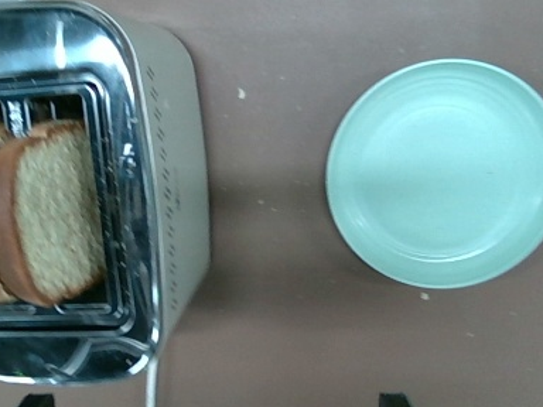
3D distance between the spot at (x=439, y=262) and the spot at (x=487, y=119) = 13.3 cm.
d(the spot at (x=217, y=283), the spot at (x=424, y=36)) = 29.5 cm.
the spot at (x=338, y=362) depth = 54.3 cm.
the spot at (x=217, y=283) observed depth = 53.4 cm.
